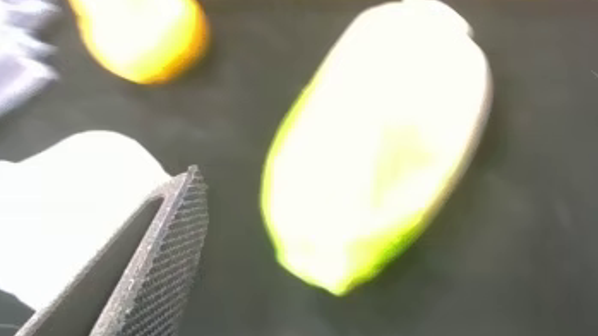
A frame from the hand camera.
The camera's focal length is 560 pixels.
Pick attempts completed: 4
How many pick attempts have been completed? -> 4 pick attempts
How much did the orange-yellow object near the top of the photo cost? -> I can't tell its price from a photo.
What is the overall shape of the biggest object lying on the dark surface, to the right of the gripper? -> A rounded oblong
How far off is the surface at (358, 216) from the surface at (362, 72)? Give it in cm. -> 8 cm
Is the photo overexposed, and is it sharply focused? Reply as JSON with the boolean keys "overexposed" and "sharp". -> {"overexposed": true, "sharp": false}
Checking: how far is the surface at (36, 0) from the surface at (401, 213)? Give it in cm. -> 37 cm
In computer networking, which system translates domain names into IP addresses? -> DNS (Domain Name System)
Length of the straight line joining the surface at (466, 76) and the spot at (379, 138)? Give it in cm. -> 7 cm
